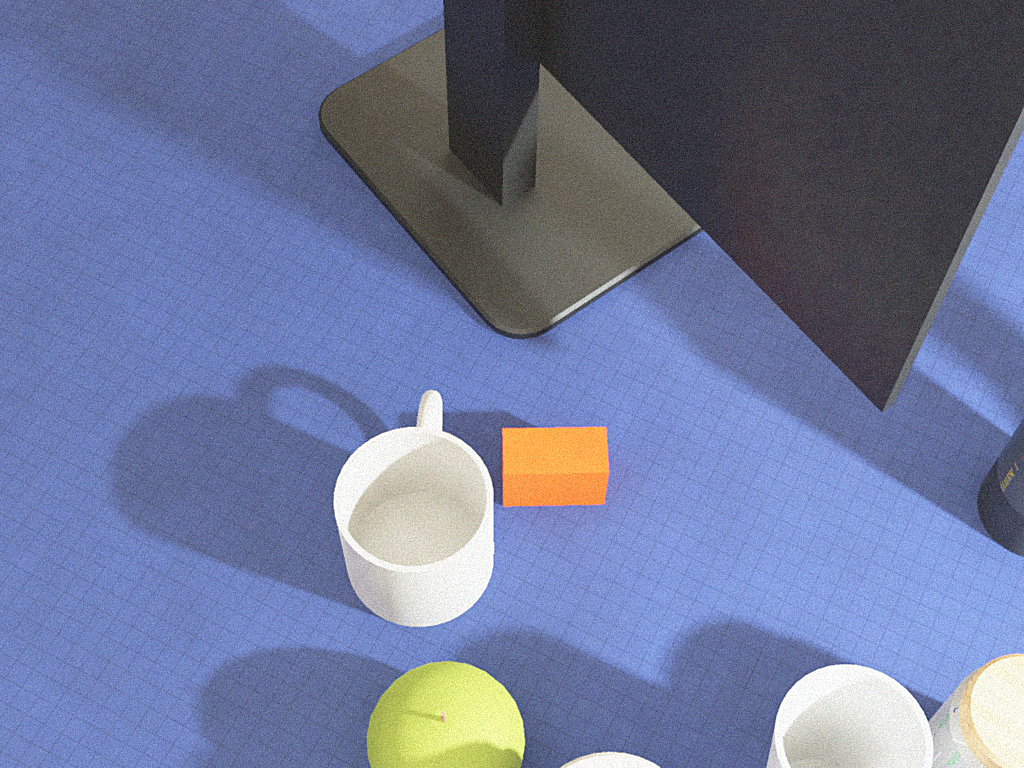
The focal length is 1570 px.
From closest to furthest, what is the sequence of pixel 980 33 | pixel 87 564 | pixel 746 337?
pixel 980 33
pixel 87 564
pixel 746 337

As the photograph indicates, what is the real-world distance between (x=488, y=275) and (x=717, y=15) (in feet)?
0.913

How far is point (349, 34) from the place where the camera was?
1.026 meters

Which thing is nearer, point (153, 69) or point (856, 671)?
point (856, 671)

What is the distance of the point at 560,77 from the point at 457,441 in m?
0.209

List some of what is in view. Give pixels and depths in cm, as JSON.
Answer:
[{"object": "mug", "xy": [416, 522], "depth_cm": 85.4}]

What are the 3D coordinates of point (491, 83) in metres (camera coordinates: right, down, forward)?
(-0.011, -0.165, 0.861)

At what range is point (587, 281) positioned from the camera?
3.030 ft

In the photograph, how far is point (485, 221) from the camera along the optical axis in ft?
3.096

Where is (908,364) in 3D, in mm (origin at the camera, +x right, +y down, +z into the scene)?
(182, -9, 720)

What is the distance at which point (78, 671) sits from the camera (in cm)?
81.6

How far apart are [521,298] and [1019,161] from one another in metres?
0.331

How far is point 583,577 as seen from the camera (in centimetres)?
84.4

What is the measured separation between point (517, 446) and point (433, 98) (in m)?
0.268

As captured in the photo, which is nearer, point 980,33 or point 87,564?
point 980,33

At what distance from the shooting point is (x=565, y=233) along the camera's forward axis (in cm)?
94.0

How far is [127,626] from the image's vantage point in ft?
2.718

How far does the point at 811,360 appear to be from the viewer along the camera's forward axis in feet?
2.988
